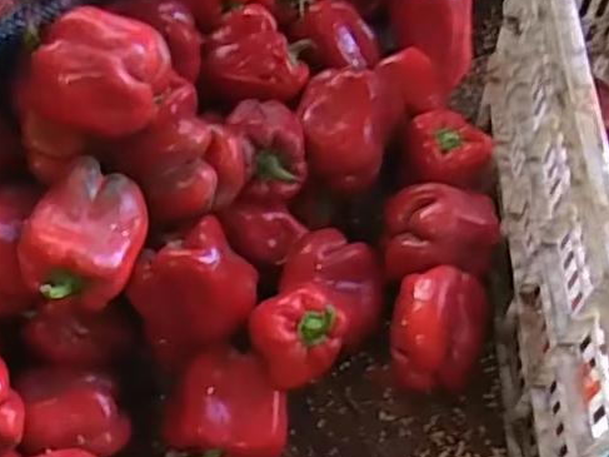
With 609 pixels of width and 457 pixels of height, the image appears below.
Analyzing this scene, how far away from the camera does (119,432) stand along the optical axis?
0.618m

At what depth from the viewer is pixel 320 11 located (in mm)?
802

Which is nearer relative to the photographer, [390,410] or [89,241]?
[89,241]

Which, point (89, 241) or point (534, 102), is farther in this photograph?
point (534, 102)

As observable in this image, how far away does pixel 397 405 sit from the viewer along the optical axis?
0.655 m

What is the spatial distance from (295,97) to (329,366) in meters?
0.262

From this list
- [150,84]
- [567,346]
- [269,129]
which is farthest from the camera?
[269,129]

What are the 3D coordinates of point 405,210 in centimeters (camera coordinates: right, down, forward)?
(9.0, -1.5, 68.6)

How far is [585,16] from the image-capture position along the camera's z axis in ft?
2.408

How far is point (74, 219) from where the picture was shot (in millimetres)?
577

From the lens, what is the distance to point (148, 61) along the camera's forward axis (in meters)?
0.593

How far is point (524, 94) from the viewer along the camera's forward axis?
0.645 meters

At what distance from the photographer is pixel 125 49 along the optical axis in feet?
1.908

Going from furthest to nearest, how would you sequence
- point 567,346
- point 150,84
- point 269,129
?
point 269,129 → point 150,84 → point 567,346

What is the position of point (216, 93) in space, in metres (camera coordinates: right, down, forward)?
(-0.086, -0.132, 0.745)

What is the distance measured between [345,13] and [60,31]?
1.098 feet

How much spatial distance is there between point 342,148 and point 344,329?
6.53 inches

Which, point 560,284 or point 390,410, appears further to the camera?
point 390,410

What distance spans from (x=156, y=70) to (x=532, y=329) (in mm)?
371

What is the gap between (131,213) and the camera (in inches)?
23.50

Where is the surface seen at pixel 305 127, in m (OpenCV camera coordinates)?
(0.001, -0.092, 0.698)

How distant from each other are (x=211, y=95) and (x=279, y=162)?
0.125 meters

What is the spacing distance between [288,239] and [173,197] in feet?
0.402
